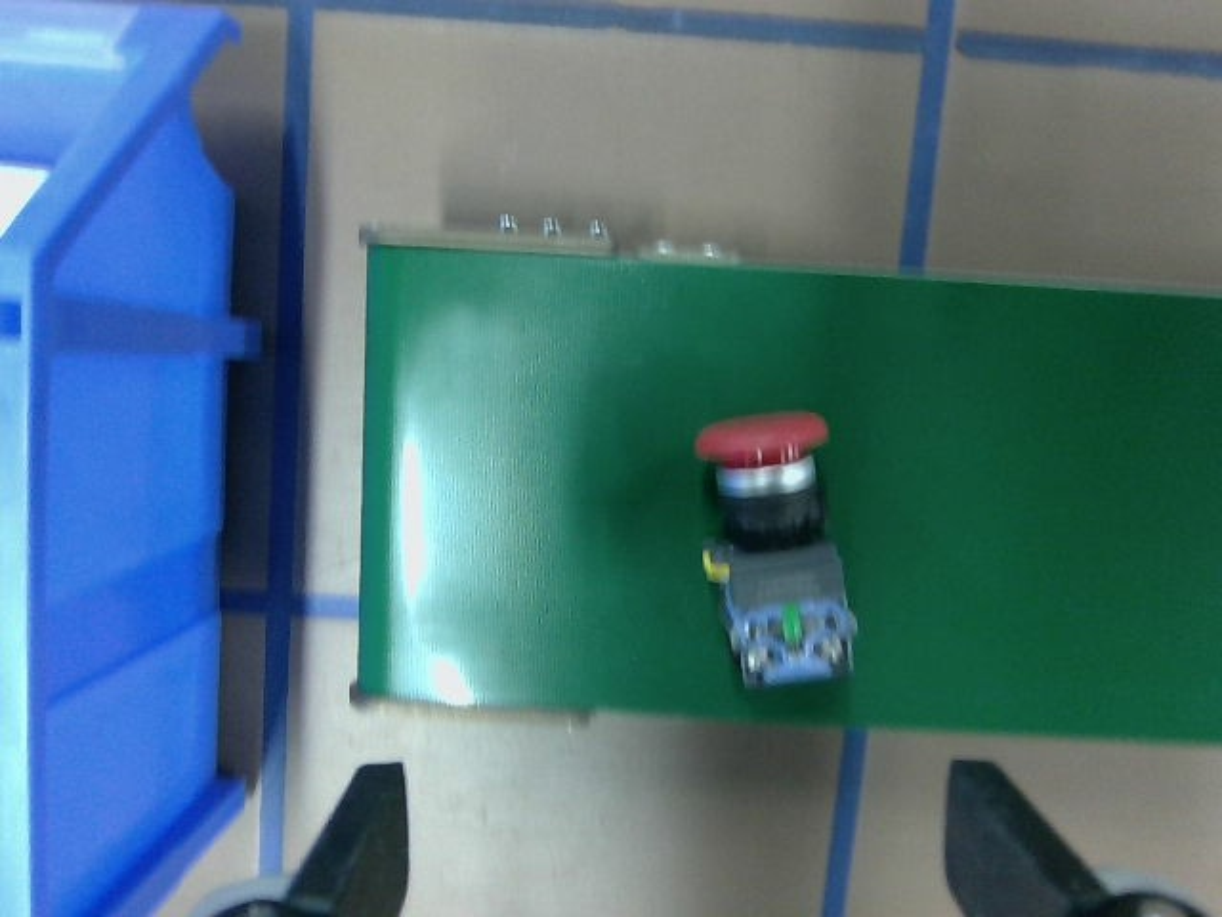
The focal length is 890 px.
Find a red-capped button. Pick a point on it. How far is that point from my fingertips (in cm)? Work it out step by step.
Where the fingertips would meet: pixel (684, 779), depth ≈ 16.0 cm
Red-capped button: pixel (760, 440), depth ≈ 27.4 cm
Ahead = object depth - fingertip depth = 27.4 - 16.0 = 11.4 cm
Right of the fingertips ≈ 3.2 cm
Down from the fingertips ≈ -6.4 cm
Straight-line distance = √(ahead² + right² + down²) = √(11.4² + 3.2² + (-6.4)²) = 13.5 cm
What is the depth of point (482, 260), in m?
0.277
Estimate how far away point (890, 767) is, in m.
0.366
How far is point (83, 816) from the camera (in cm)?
26.8
